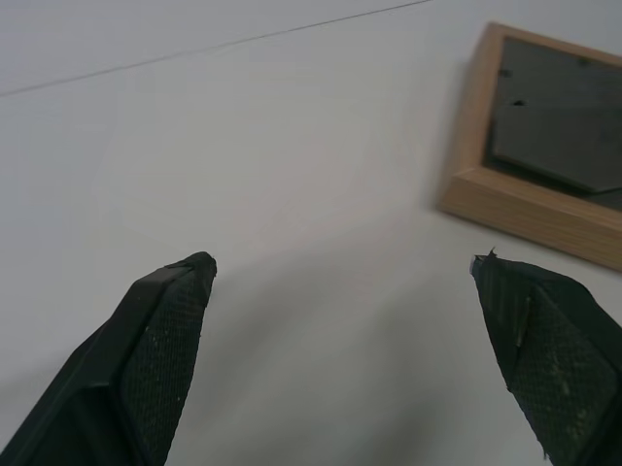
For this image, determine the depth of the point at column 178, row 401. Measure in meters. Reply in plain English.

The distance from the camera to the point at column 178, row 401 is 0.077 meters.

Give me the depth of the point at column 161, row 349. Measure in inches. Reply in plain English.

Measured from the camera, the point at column 161, row 349 is 2.7 inches away.

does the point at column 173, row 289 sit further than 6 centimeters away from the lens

Yes.

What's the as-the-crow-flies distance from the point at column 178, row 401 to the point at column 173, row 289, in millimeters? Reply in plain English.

The direct distance between the point at column 178, row 401 and the point at column 173, row 289 works out to 23 millimeters.

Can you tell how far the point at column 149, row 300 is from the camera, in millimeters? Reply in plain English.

The range from the camera to the point at column 149, row 300 is 70 millimeters.

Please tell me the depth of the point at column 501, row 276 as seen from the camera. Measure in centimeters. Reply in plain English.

The range from the camera to the point at column 501, row 276 is 8.6 centimeters.

